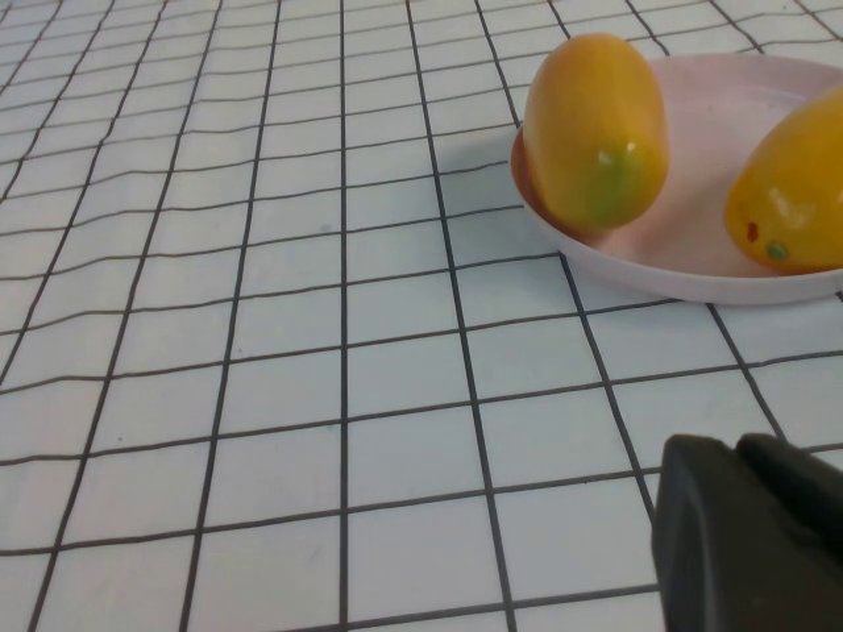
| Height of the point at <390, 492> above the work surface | 0.0 centimeters |
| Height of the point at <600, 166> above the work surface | 5.2 centimeters |
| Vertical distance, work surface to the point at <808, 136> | 5.7 centimeters |
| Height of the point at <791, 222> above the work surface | 3.9 centimeters |
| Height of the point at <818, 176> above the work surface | 5.1 centimeters |
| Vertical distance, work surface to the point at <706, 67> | 1.9 centimeters |
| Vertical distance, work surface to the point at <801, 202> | 4.5 centimeters |
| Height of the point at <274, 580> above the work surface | 0.0 centimeters |
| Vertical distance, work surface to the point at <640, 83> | 6.3 centimeters |
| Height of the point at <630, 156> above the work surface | 5.5 centimeters |
